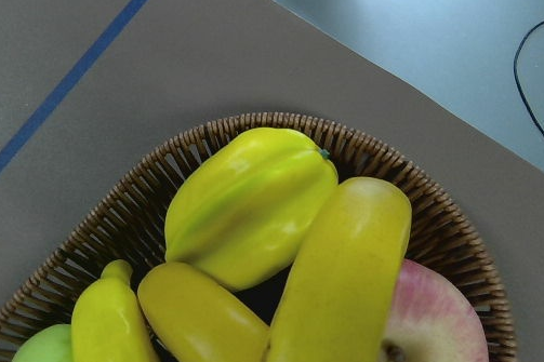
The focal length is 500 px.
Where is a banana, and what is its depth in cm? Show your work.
Location: (332, 313)
Opposite edges: (289, 274), (391, 303)
Size in pixels = √((391 − 289)² + (303 − 274)²) = 106 px
Actual size ≈ 3.9 cm
Depth = focal length × actual size ÷ size in pixels = 500 × 3.9 ÷ 106 = 18.4 cm
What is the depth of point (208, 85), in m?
0.339
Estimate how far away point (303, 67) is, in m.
0.333
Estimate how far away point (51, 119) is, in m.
0.348
